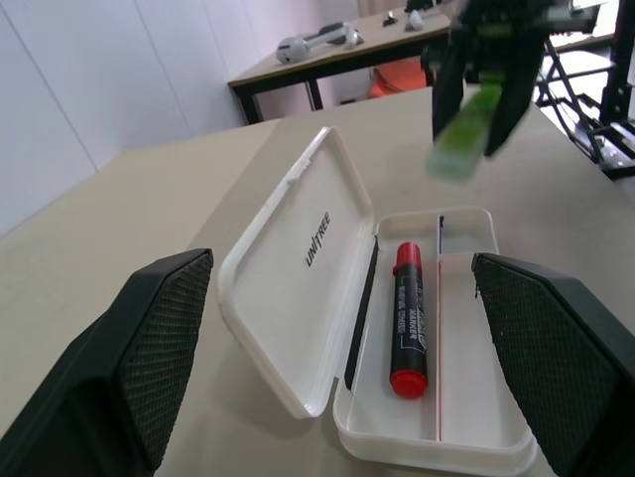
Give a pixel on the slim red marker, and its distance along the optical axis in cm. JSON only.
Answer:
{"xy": [407, 319], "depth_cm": 22.2}

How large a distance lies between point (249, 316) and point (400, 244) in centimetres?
16.9

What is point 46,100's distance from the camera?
686 millimetres

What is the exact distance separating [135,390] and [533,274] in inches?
2.97

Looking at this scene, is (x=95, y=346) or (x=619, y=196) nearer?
(x=95, y=346)

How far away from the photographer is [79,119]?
74.9 centimetres

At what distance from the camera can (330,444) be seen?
0.592 feet

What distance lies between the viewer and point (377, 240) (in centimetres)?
31.5

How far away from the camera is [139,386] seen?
6.2cm

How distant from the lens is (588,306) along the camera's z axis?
6.7 centimetres

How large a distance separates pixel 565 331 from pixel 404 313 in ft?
0.53

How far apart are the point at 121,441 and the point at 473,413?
0.514 ft

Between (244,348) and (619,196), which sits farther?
(619,196)

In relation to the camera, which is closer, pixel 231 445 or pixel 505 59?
pixel 231 445

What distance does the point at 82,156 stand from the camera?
747mm

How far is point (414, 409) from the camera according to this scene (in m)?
0.18

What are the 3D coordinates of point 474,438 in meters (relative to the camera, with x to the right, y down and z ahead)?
(0.066, 0.083, 0.163)

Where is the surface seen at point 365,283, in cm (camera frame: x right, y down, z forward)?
(3.3, 3.0, 27.2)
